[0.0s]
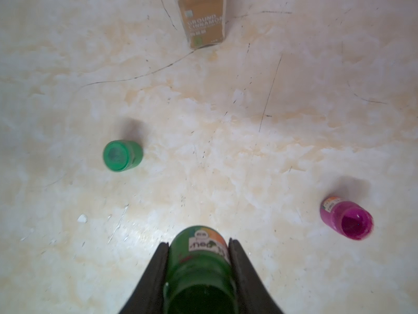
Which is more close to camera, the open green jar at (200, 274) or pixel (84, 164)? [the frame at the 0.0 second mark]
the open green jar at (200, 274)
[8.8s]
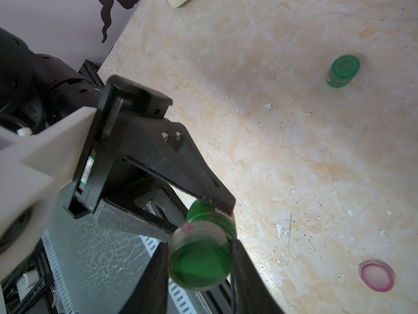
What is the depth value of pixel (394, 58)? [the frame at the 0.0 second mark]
20.3 centimeters
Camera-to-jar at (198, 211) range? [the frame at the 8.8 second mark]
10.8 centimeters
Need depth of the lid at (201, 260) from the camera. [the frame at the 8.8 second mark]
8.8 centimeters
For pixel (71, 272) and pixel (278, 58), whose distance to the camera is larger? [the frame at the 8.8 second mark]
pixel (71, 272)
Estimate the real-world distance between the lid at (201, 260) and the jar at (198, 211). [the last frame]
2.7 centimeters
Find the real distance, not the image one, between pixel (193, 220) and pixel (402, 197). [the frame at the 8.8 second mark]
31.6 centimeters
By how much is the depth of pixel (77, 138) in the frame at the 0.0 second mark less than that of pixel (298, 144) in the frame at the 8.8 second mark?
8.5 centimeters
